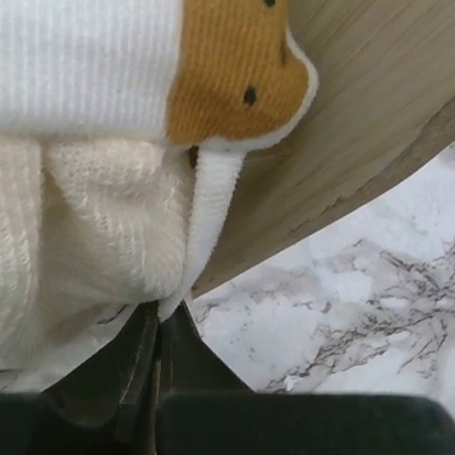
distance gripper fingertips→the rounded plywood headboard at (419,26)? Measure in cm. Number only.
9.8
